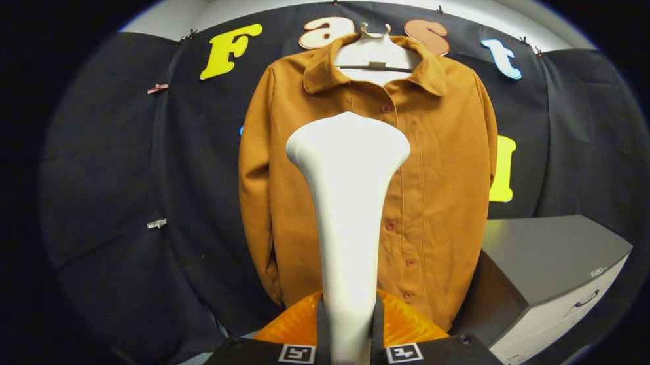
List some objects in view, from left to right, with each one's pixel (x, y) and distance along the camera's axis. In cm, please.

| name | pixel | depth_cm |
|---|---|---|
| white hanging mannequin | [374, 57] | 27.2 |
| brown button-up jacket | [432, 225] | 30.9 |
| yellow letter | [500, 191] | 74.4 |

